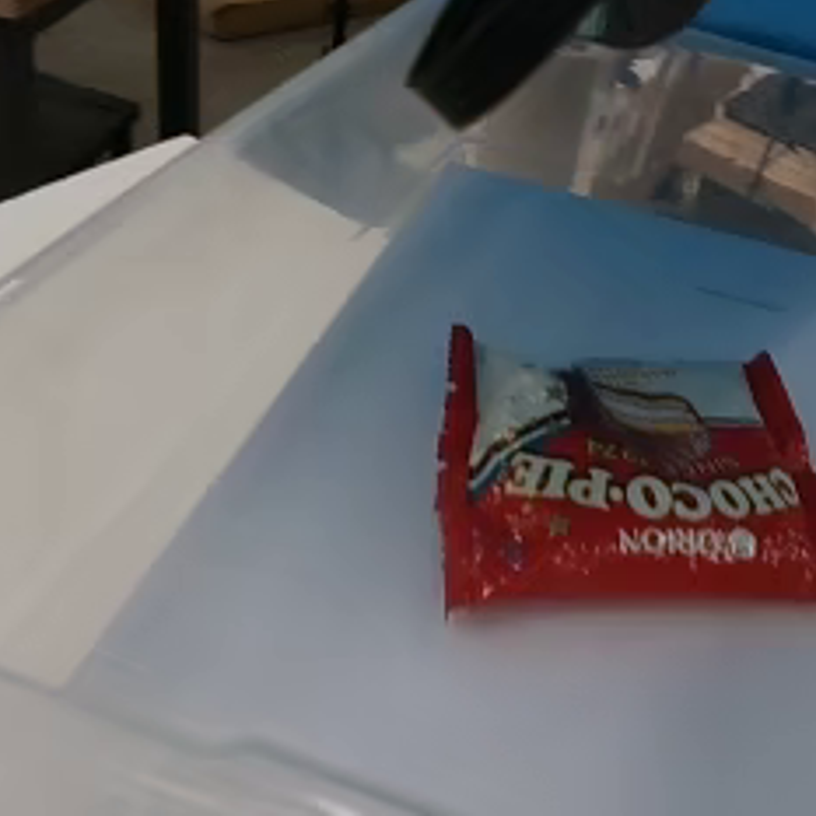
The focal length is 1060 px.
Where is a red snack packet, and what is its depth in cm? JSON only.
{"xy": [604, 478], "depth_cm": 26.9}
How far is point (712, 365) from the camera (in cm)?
32.6
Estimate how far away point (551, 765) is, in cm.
23.1
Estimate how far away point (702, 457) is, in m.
0.29
